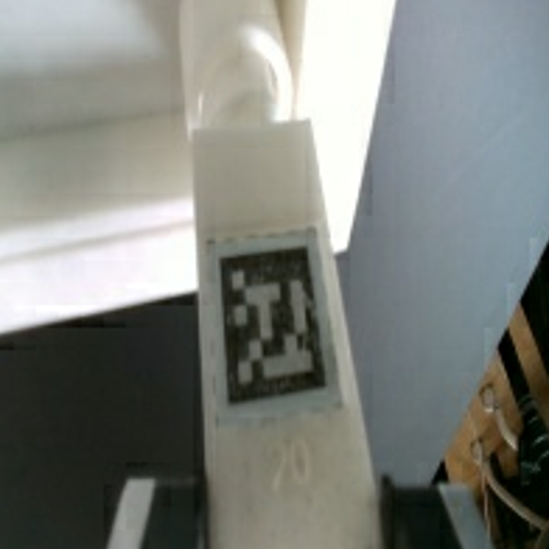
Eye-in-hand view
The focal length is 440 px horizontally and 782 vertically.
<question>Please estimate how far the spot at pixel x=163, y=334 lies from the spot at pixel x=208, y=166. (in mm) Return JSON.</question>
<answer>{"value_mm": 141}</answer>
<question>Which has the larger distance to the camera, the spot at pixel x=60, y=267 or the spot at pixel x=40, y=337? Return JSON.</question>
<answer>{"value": "spot at pixel x=40, y=337"}</answer>
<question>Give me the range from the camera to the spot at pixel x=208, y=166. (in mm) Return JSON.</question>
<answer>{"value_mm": 95}</answer>
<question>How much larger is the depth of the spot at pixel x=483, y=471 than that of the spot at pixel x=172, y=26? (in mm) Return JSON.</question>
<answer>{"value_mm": 2213}</answer>
